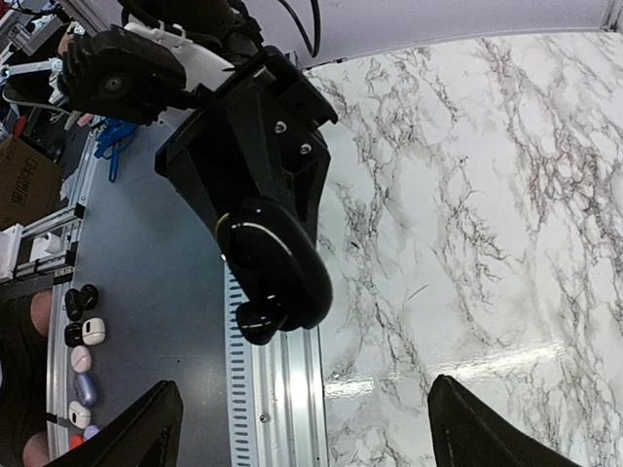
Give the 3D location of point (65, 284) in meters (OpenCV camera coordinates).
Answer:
(-0.493, 0.111, 0.571)

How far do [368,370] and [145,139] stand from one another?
60.7 centimetres

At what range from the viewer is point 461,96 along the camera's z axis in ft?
1.458

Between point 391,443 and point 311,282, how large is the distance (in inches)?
12.34

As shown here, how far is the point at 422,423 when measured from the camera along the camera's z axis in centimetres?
31.0

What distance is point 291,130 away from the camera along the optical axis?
164 millimetres

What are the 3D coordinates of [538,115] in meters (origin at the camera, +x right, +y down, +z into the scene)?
(0.350, -0.172, 0.393)

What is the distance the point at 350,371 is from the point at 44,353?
742mm

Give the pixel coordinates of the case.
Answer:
[277,264]

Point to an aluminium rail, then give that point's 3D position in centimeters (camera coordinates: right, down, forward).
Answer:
[283,390], at (-2.3, 19.1, 37.2)

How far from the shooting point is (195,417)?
39.1cm

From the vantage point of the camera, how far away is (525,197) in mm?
363

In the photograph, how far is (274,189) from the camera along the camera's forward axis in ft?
0.455

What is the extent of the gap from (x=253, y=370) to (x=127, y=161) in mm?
503

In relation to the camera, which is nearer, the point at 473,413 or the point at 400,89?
the point at 473,413

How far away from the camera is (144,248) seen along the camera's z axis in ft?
1.716

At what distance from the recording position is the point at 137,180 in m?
0.594

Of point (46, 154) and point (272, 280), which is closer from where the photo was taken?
point (272, 280)

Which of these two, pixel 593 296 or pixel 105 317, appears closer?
pixel 593 296
